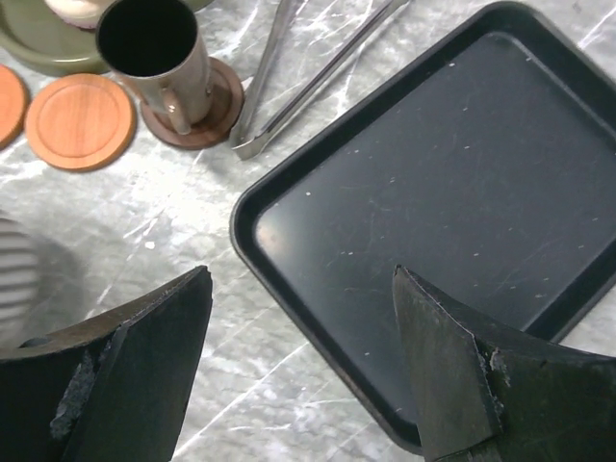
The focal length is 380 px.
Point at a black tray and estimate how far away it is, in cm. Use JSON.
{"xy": [469, 175], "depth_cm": 32.8}
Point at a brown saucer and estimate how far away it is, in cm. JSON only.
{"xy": [213, 130], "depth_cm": 32.2}
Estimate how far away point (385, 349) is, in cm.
29.5
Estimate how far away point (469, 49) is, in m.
0.354
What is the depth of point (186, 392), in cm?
12.2
